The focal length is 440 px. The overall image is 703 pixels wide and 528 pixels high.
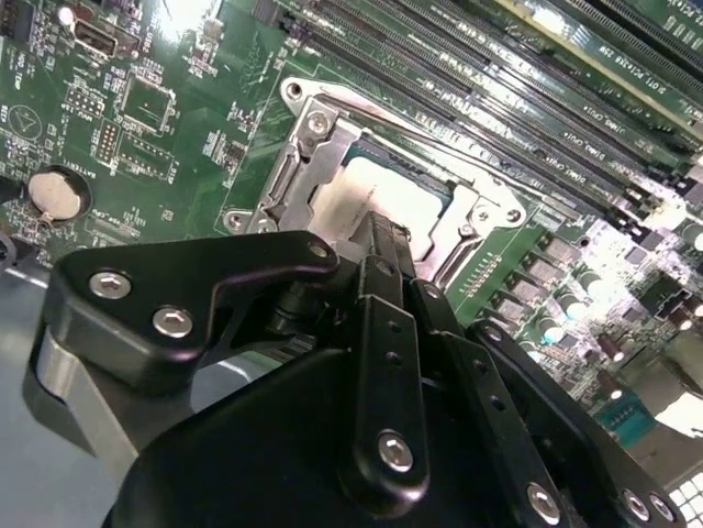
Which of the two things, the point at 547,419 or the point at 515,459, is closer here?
the point at 515,459

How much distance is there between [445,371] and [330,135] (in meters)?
0.095

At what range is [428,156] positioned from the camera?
15.8 cm

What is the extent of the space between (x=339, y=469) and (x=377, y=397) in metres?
0.013

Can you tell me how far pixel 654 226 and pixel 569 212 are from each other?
2.8 cm

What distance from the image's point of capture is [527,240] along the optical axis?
0.175 metres

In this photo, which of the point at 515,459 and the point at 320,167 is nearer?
the point at 515,459

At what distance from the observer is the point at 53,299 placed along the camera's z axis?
0.067 metres

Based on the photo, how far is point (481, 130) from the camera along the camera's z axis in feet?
0.509

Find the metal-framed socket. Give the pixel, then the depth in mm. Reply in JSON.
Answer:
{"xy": [310, 127], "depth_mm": 154}

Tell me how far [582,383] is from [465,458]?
0.533 feet

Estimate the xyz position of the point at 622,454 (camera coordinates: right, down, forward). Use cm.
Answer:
(5.7, 4.0, 8.9)

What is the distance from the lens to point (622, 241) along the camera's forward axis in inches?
6.85

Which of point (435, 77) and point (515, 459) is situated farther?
point (435, 77)

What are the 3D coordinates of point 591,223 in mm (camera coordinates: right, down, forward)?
(96, -15, 171)

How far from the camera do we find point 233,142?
0.163 metres

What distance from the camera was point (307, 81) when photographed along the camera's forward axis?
0.494ft

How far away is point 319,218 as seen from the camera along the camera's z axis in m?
0.168
